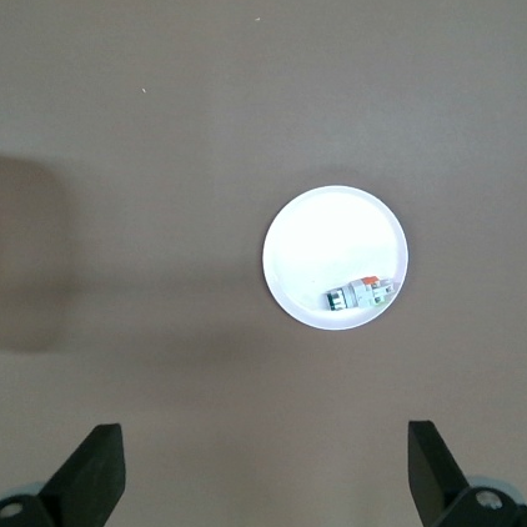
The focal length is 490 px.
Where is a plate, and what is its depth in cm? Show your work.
Pixel: (335, 235)
Edges: (262, 257), (407, 257)
Span in the image = 407 - 262 = 145 px
Actual span ~ 18.6 cm
Depth = focal length * actual span / span in the image = 490 * 18.6 / 145 = 62.9 cm
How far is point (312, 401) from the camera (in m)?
0.656
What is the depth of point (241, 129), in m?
0.613
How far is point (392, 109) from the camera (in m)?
0.614
